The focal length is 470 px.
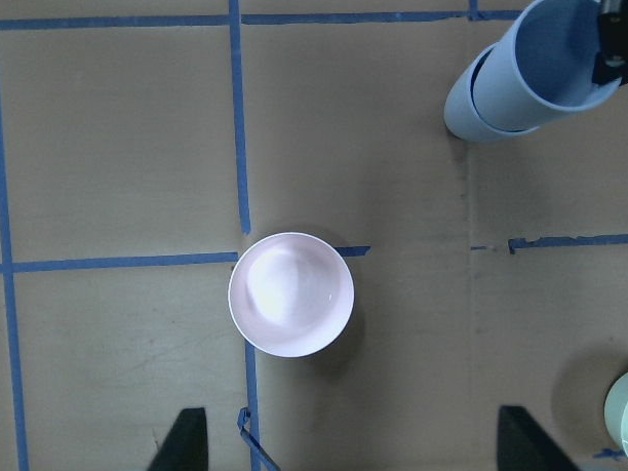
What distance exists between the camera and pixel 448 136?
19.49 inches

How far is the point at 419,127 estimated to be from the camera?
0.49 m

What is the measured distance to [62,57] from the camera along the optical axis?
1.549ft

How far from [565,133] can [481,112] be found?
16.4 centimetres

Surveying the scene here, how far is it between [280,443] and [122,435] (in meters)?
0.17

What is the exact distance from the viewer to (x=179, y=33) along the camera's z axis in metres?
0.48

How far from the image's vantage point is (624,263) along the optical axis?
0.51 metres

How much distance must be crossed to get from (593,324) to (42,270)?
584 mm

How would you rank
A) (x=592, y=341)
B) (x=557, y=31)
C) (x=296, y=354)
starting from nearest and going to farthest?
1. (x=557, y=31)
2. (x=296, y=354)
3. (x=592, y=341)

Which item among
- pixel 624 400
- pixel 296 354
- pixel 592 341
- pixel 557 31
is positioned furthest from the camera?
pixel 592 341

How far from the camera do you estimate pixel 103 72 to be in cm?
47.5

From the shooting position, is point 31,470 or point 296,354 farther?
point 31,470

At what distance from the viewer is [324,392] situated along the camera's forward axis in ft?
1.65

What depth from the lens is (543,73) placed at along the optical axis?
15.61 inches

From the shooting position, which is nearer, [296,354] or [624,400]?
[296,354]

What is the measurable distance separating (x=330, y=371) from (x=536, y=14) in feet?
1.22

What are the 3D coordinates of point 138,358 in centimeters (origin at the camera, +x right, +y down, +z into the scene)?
(-18.2, 12.7, 49.2)

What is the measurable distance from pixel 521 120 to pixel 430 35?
17.9 cm

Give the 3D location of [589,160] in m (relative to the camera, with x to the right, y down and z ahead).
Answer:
(0.294, -0.080, 0.503)

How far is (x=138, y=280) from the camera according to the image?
0.49 m

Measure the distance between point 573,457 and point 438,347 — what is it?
0.653 feet

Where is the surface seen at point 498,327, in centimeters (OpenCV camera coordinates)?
(19.8, 9.9, 50.8)
